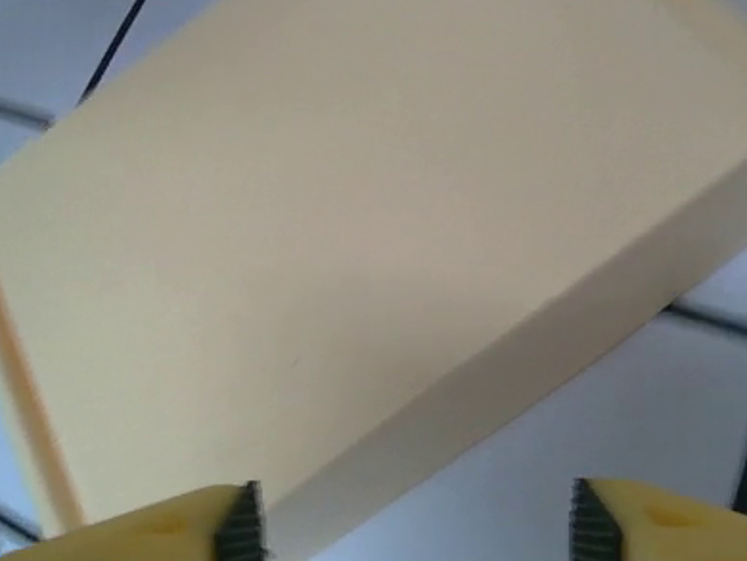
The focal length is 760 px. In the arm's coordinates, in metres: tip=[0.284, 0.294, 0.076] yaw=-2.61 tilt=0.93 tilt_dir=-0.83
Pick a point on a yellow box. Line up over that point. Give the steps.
Yellow box: at (362, 219)
Where the gripper would land: (504, 549)
Offset right in the picture ≈ -0.014 m
Offset up in the picture ≈ 0.055 m
Picture right, in the arm's axes = (cos(yaw), sin(yaw)) = (cos(-2.61), sin(-2.61)) = (-0.862, -0.507)
Picture up, in the arm's axes = (-sin(yaw), cos(yaw)) = (0.507, -0.862)
Move = offset right × picture right + offset up × picture up = -0.014 × (-0.862, -0.507) + 0.055 × (0.507, -0.862) = (0.040, -0.040) m
Goal = tip + move = (0.284, 0.294) + (0.040, -0.040) = (0.324, 0.254) m
Length of the move = √(0.040² + (-0.040)²) = 0.057 m
Lined up before the move (within 0.02 m)? 0.057 ≥ 0.02, so no
